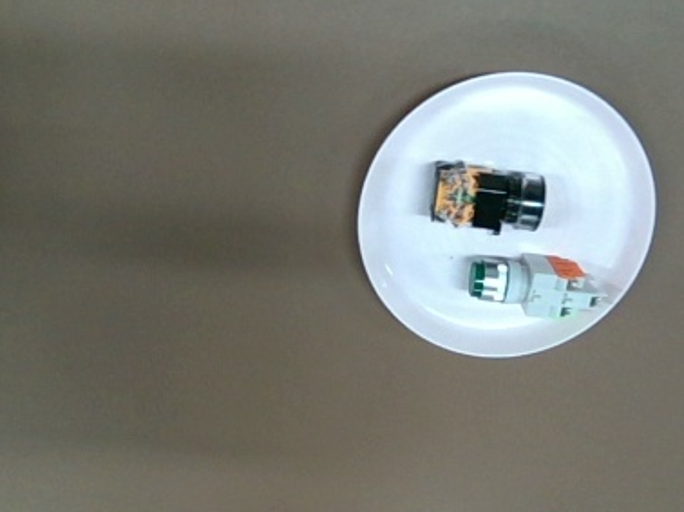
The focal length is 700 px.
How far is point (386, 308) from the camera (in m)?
0.474
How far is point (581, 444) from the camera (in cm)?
51.4
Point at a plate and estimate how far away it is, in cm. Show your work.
Position in the image: (516, 120)
Edges: (359, 215), (654, 215)
Apparent size = 654 - 359 = 295 px
Physical size ~ 18.4 cm
Distance = focal length * physical size / apparent size = 700 * 18.4 / 295 = 43.7 cm
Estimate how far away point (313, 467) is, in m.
0.519
